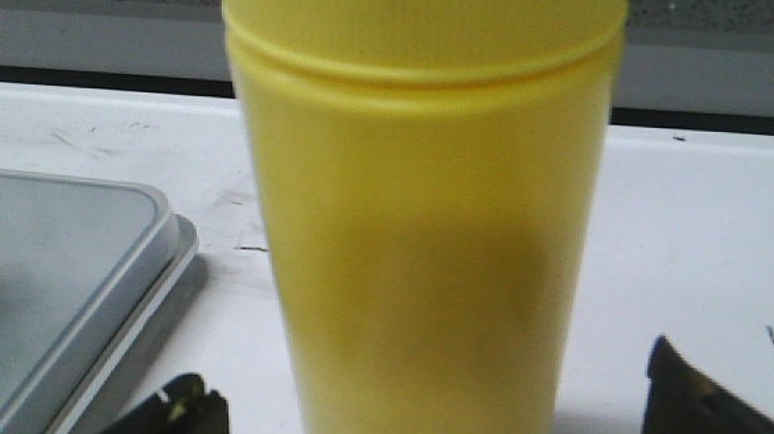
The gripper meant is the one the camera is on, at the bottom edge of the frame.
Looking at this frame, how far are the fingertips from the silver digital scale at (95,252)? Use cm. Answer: 15.9 cm.
